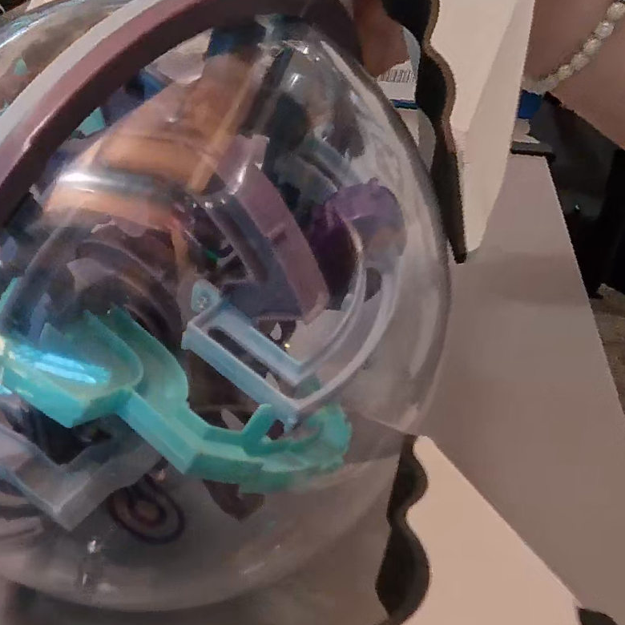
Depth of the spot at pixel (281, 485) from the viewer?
The camera is 5.0 inches from the spot at pixel (281, 485).
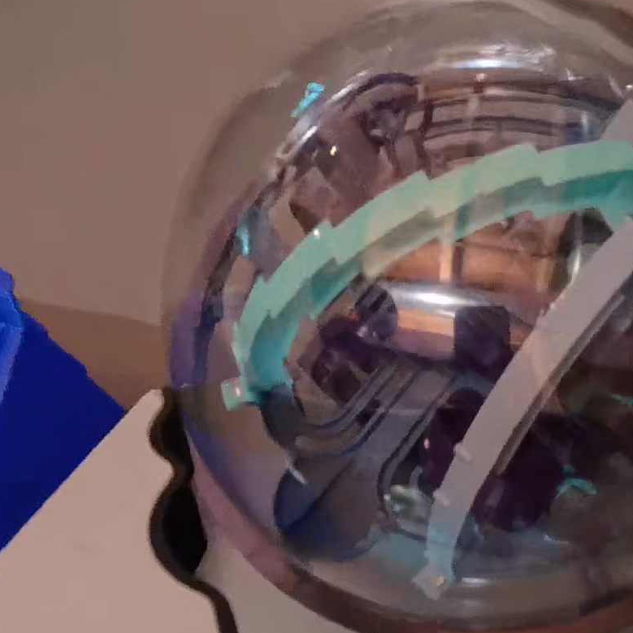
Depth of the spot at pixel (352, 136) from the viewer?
The camera is 5.0 inches from the spot at pixel (352, 136).
